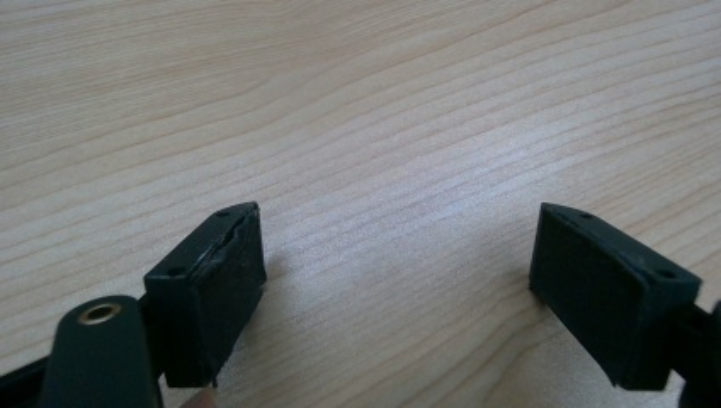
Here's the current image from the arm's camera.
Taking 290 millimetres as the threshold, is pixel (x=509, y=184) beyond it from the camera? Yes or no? No.
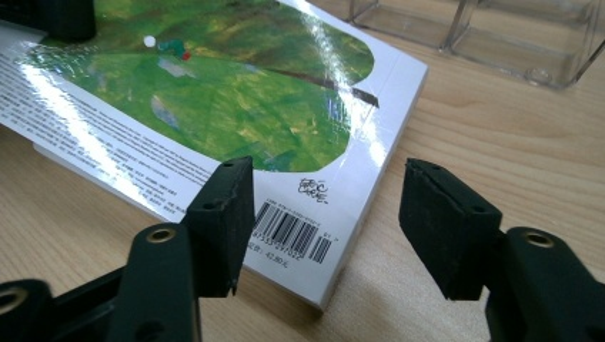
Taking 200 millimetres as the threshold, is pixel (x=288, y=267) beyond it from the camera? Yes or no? No.
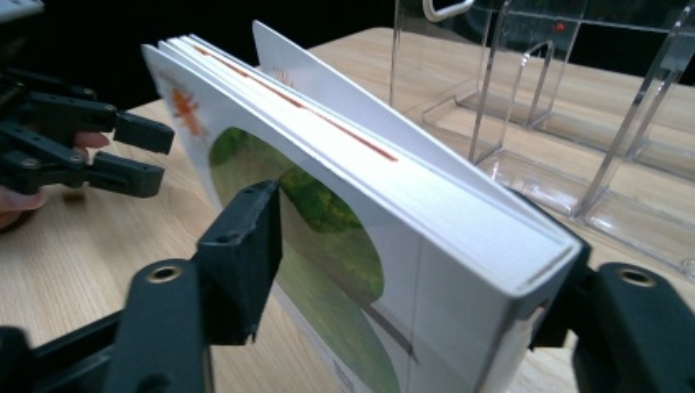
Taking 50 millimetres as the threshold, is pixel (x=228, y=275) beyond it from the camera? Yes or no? Yes.
